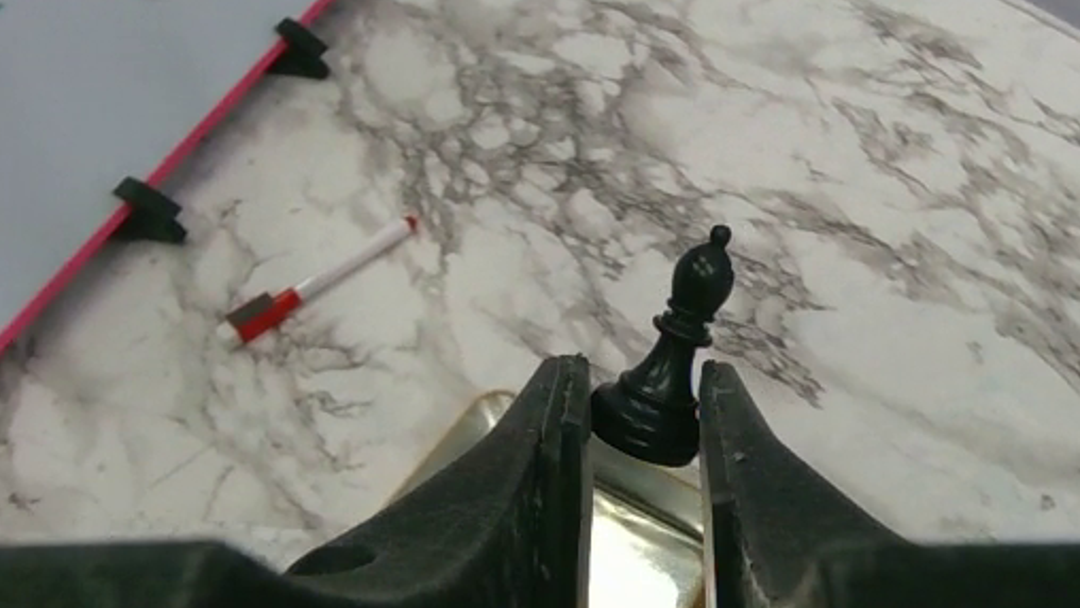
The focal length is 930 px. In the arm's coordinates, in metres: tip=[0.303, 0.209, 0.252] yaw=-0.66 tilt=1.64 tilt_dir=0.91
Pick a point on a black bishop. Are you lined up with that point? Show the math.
Black bishop: pixel (679, 351)
Going straight down, the gripper lands at: (648, 379)
Offset right in the image ~ 0.006 m
Offset up in the image ~ -0.001 m
Image right, in the arm's axes = (cos(yaw), sin(yaw)) = (cos(-0.66), sin(-0.66)) = (0.790, -0.613)
Image up, in the arm's axes = (-sin(yaw), cos(yaw)) = (0.613, 0.790)
Move = offset right * image right + offset up * image up = 0.006 * (0.790, -0.613) + (-0.001) * (0.613, 0.790) = (0.004, -0.004) m
Target = tip + move = (0.303, 0.209) + (0.004, -0.004) = (0.307, 0.205) m
Distance to move = sqrt(0.004**2 + (-0.004)**2) = 0.006 m
Lined up (within 0.02 m)? 0.006 < 0.02, so yes
